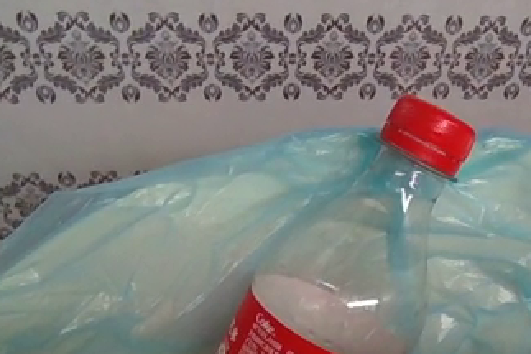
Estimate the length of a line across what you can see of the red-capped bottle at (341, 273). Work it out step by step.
Physical size ≈ 5.8 cm
Edge pixels: (279, 242), (423, 315)
Apparent size = √((423 − 279)² + (315 − 242)²) = 161 px
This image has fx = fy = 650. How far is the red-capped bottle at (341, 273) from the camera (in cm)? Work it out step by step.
Distance from the camera = focal length × physical size / apparent size = 650 × 5.8 / 161 = 23.4 cm
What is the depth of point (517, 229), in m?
0.240
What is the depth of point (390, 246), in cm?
23.1
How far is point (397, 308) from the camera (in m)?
0.231
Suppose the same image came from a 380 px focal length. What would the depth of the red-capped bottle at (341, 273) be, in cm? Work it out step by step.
Distance from the camera = focal length × physical size / apparent size = 380 × 5.8 / 161 = 13.7 cm
